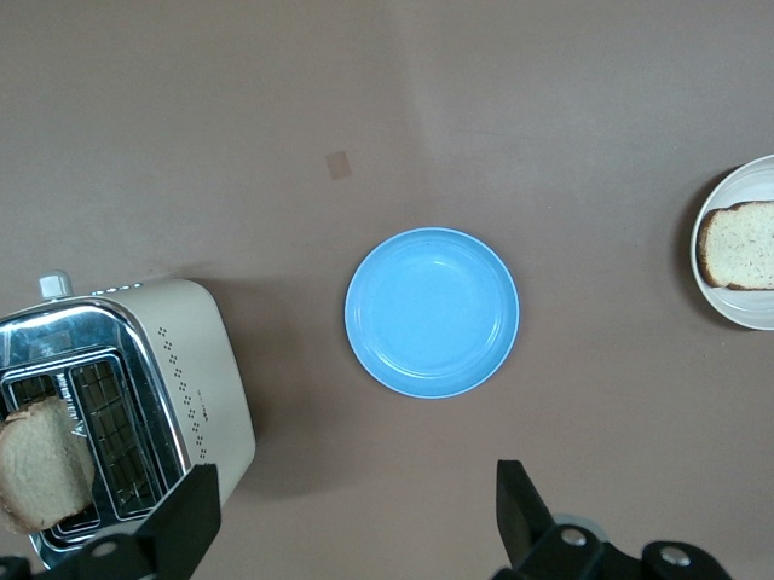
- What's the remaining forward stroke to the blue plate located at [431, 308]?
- 39 cm
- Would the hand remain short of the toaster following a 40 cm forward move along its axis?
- No
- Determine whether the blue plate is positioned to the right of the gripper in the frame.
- Yes
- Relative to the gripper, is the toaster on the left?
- Yes
